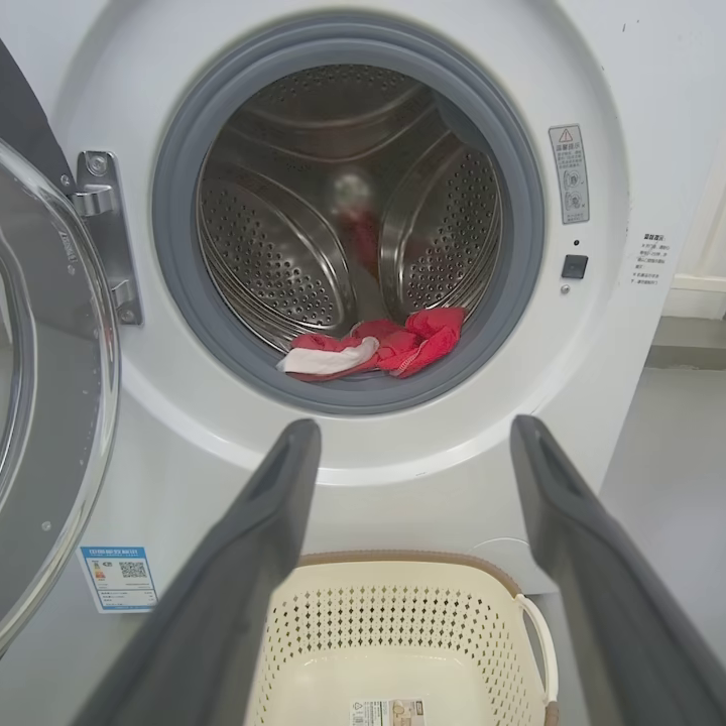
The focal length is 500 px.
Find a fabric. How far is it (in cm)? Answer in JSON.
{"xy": [415, 344], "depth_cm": 55.0}
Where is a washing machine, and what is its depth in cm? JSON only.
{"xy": [93, 300], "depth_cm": 27.8}
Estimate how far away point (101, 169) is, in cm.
37.8
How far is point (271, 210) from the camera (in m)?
0.739
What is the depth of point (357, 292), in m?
0.846
